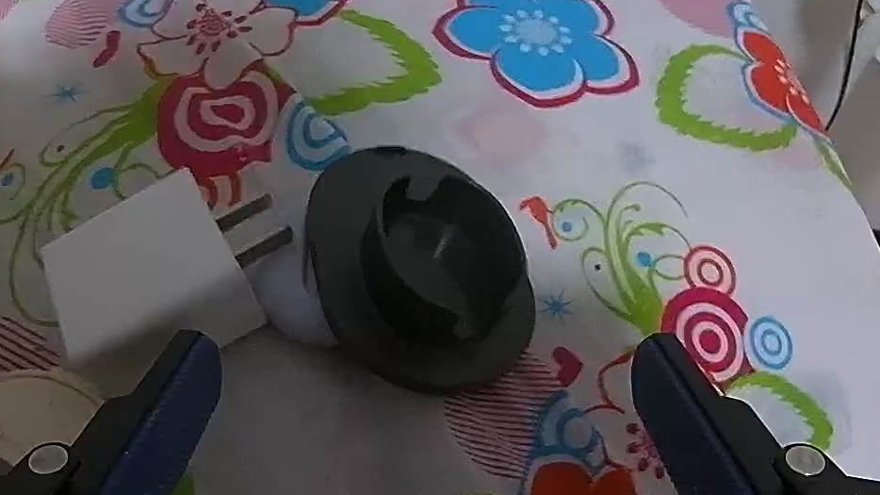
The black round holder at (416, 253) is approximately 0.048 m in width.
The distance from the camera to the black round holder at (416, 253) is 0.131 m.
